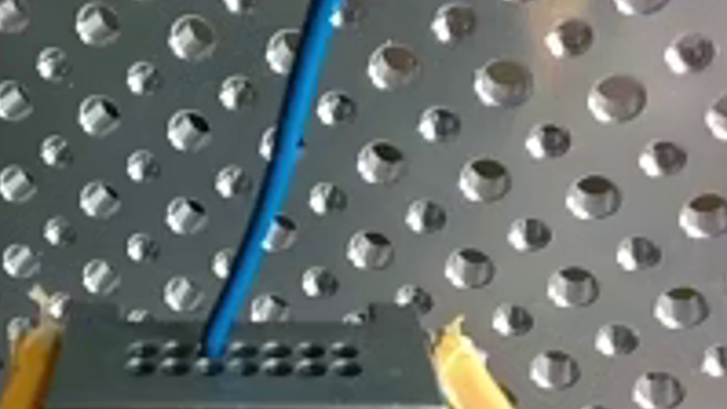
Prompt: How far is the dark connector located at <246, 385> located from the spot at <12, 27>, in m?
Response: 0.135

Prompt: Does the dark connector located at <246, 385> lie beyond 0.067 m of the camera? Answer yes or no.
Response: Yes.

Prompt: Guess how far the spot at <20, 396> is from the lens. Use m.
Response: 0.118

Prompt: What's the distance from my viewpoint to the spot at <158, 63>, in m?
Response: 0.218

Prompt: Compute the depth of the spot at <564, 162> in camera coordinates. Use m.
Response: 0.213

